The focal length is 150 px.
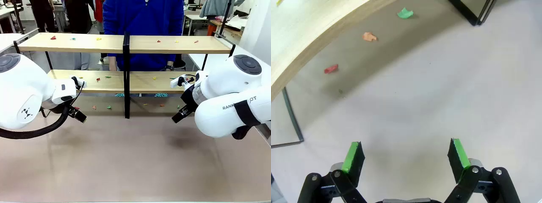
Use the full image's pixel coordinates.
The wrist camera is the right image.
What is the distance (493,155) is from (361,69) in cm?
26.3

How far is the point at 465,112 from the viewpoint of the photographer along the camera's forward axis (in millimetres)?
226

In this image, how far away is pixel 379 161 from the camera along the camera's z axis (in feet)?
0.762

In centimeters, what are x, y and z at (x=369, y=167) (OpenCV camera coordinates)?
(-6.2, 10.5, 23.3)

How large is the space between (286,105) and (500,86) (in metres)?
0.420

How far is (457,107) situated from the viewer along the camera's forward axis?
227 mm

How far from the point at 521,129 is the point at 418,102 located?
0.190m

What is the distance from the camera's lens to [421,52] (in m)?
0.239

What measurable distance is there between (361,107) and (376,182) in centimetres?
12.8

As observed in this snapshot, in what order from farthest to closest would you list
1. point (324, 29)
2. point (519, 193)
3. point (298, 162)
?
point (298, 162)
point (519, 193)
point (324, 29)

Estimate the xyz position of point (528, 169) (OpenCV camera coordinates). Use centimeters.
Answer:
(23.0, 12.5, 20.4)

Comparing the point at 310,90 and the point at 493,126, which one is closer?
the point at 493,126

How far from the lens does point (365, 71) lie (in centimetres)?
24.6

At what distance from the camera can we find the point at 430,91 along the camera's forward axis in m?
0.233

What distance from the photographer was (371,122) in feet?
0.781

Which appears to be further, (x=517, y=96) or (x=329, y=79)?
(x=329, y=79)

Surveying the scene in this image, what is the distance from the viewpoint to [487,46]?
9.05 inches
